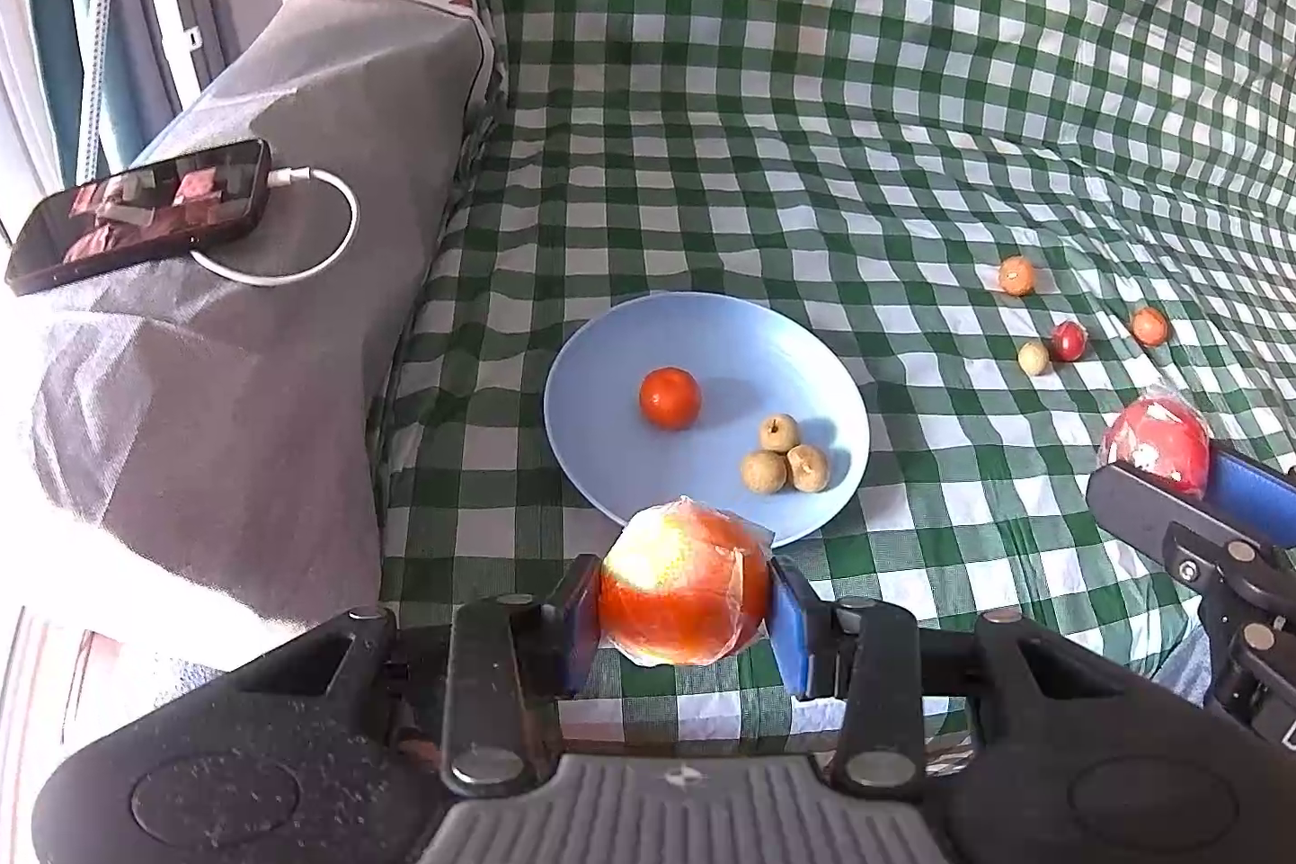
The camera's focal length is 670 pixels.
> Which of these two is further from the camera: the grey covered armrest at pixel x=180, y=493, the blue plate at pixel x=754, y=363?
The blue plate, by depth.
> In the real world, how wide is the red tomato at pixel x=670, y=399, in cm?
That'd be about 3.7 cm.
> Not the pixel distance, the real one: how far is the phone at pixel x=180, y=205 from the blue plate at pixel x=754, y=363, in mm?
I'd say 365 mm.
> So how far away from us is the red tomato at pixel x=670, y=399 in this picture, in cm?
I'd say 39.8 cm.
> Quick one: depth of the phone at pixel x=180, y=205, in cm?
Approximately 24.8 cm.
